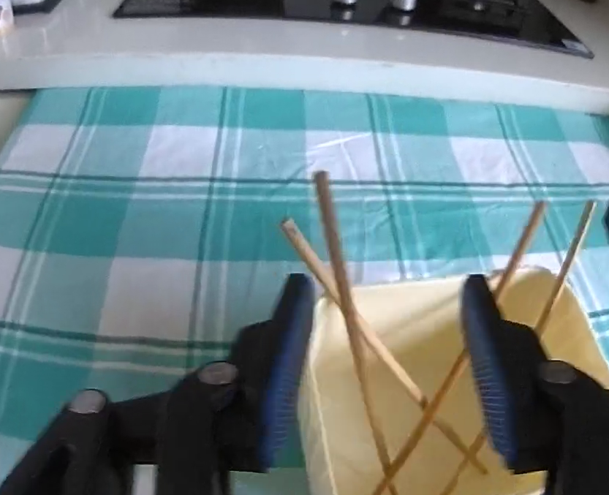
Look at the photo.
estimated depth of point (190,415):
8.0 cm
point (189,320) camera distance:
35.6 cm
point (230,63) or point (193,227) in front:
point (193,227)
